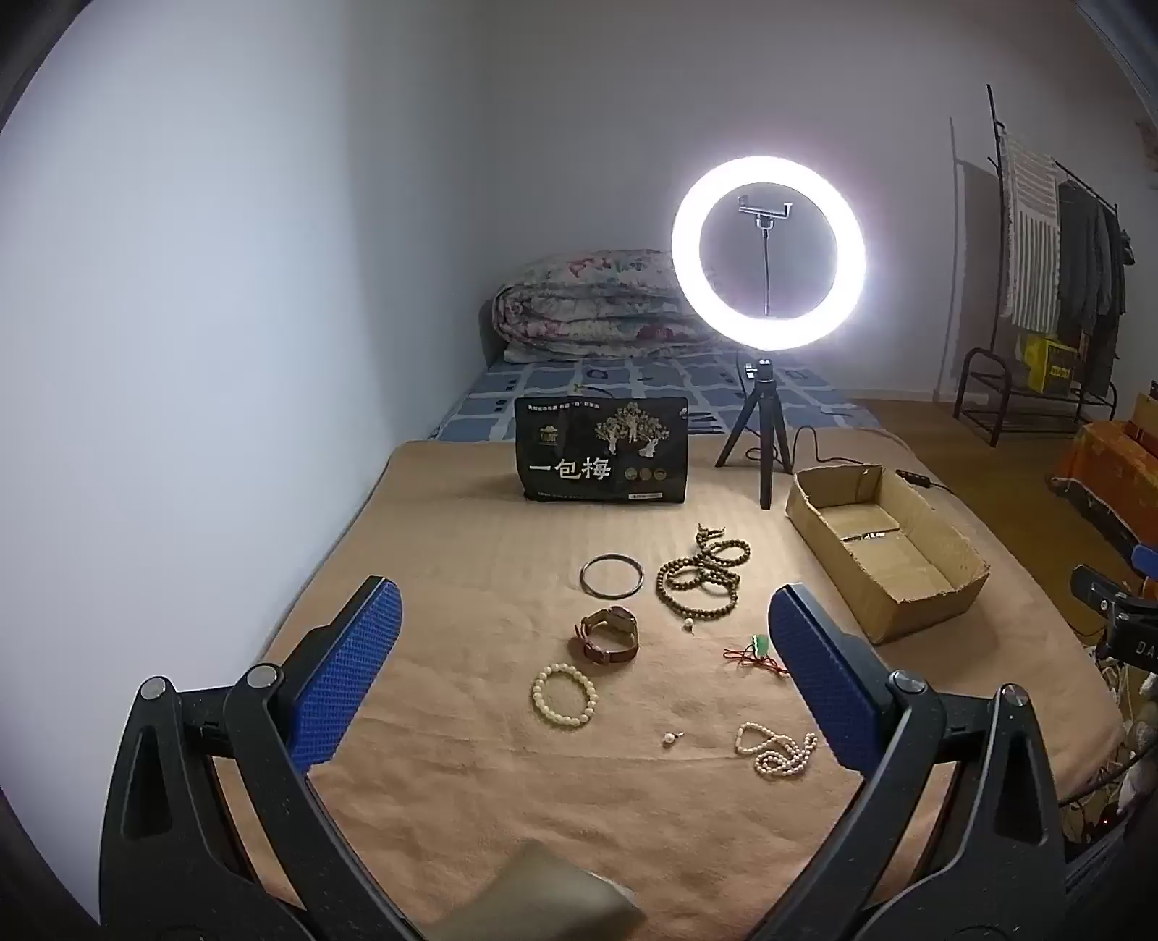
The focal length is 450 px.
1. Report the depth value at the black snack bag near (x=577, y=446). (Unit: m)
The depth is 0.613 metres.
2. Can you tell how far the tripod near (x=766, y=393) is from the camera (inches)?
Its depth is about 23.2 inches.
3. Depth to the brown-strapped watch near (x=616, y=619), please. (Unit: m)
0.418 metres from the camera.
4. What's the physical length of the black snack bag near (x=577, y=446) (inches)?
close to 9.3 inches
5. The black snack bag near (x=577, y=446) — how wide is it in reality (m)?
Around 0.143 metres across.
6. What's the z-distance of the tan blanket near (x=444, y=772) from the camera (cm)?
That's 28.2 centimetres.
